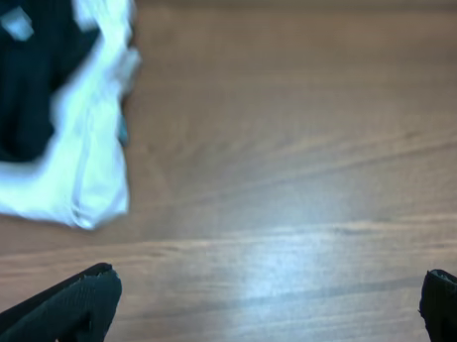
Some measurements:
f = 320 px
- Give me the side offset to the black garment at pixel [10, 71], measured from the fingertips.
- Approximately 24.0 centimeters left.
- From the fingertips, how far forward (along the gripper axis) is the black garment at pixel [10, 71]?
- 23.1 centimeters.
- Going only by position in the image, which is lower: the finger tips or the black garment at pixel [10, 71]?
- In the image, the finger tips appear lower than the black garment at pixel [10, 71].
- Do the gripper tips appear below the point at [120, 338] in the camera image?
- No.
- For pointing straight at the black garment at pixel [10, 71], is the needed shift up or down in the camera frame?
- It has to go up to point at the black garment at pixel [10, 71].
